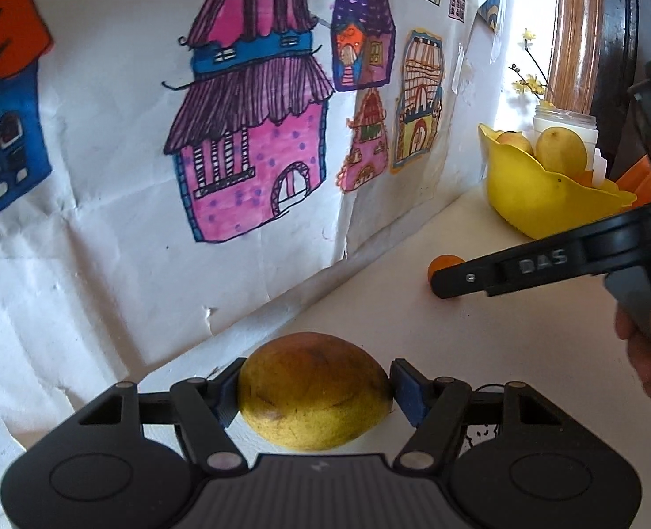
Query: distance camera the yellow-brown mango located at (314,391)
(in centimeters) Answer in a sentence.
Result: Looking through the camera, the yellow-brown mango located at (314,391) is about 10.5 cm away.
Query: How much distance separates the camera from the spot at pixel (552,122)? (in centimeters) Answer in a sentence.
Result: In this image, the depth of the spot at pixel (552,122) is roughly 25.9 cm.
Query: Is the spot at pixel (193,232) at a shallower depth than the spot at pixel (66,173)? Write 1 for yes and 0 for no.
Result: 0
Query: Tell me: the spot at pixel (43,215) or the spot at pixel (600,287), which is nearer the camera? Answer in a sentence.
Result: Looking at the spot at pixel (43,215) and the spot at pixel (600,287), the camera sits closer to the spot at pixel (43,215).
